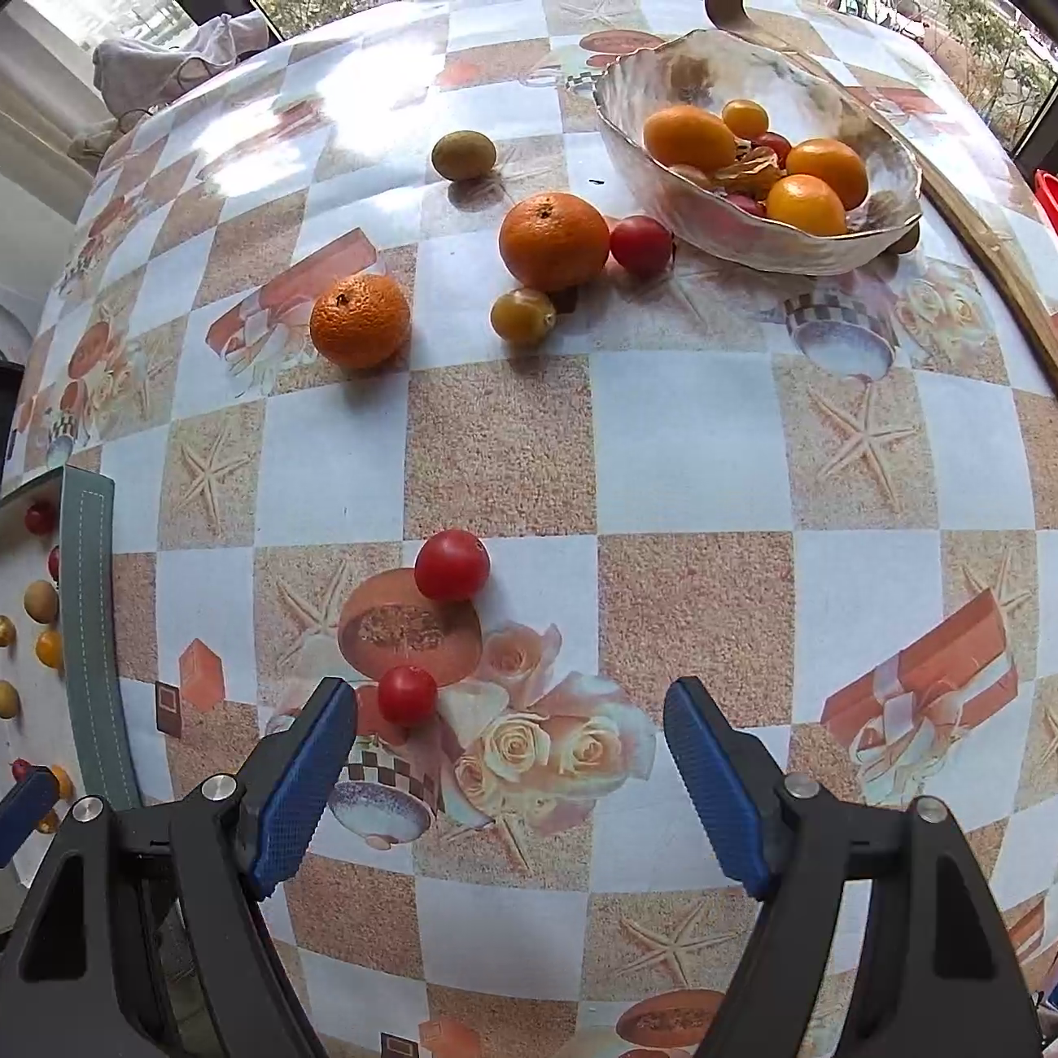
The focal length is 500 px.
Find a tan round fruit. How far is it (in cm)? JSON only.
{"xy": [464, 155], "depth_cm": 16.0}
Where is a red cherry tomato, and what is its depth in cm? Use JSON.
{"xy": [450, 567], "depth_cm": 14.7}
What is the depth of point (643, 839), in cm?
14.7
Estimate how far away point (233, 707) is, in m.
0.180
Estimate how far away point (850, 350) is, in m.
0.144
